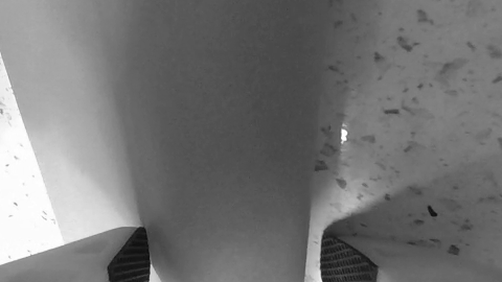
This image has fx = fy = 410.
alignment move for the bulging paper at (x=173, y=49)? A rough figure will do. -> Lining the jaws up with the bulging paper at (x=173, y=49) requires a translation of 1 centimeter left and 5 centimeters up.
